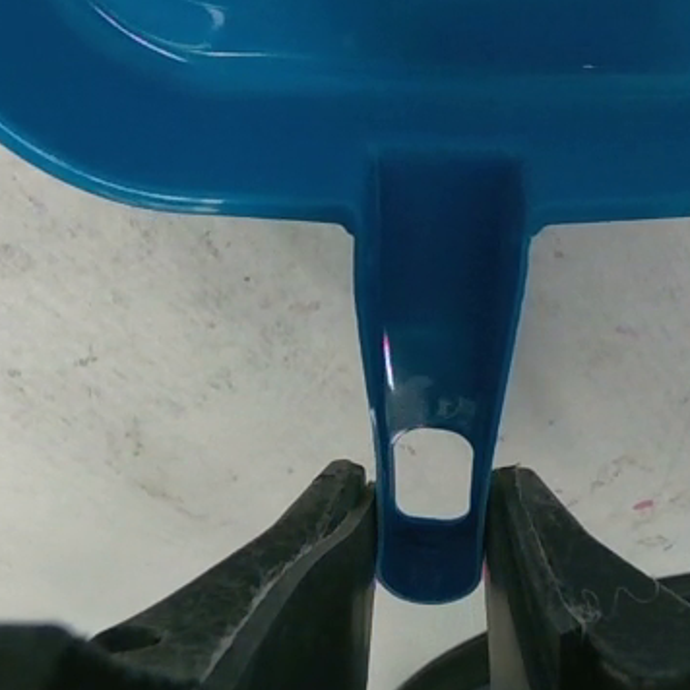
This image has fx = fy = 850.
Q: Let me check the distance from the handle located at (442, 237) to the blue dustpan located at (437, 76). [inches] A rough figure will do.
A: 1 in
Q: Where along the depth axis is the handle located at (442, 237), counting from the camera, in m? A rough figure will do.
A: 0.11 m
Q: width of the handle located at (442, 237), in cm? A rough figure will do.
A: 2 cm
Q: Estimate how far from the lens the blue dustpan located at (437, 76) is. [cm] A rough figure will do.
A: 11 cm
